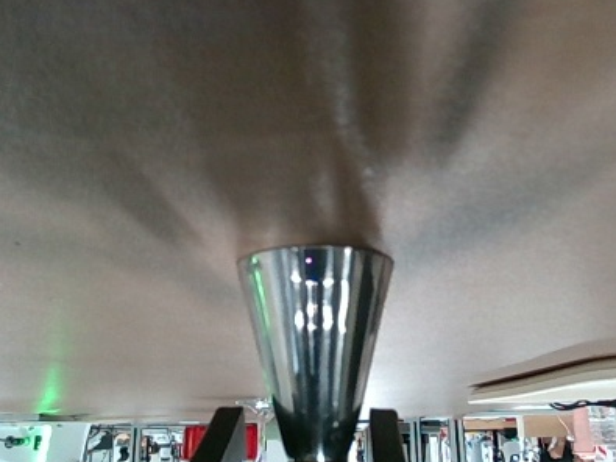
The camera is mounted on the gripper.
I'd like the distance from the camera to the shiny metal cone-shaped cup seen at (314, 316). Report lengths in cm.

around 13.6 centimeters

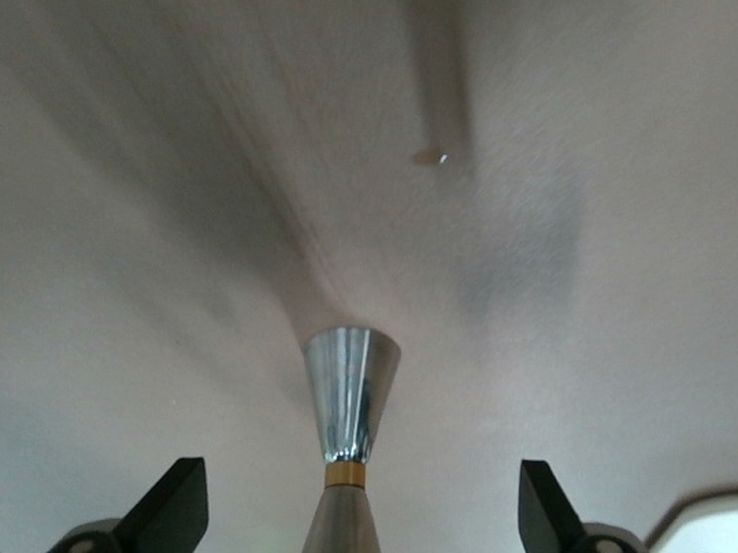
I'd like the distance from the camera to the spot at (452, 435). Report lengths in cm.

around 27.6 centimeters

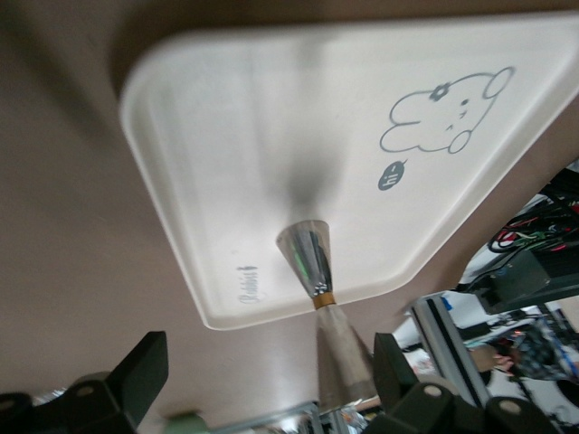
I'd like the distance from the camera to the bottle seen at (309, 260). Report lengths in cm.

around 23.1 centimeters

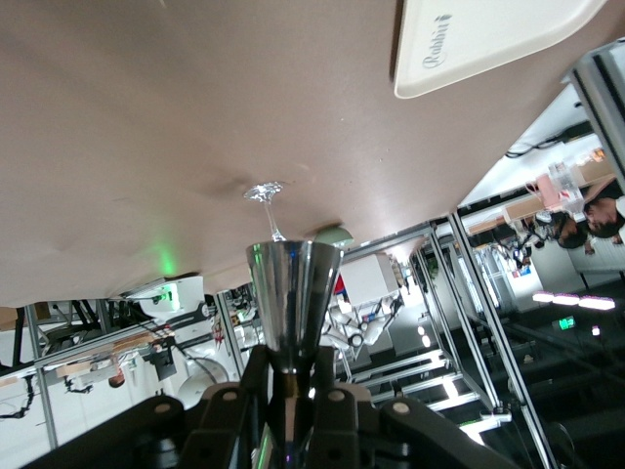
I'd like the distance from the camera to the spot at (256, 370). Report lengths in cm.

around 13.7 centimeters

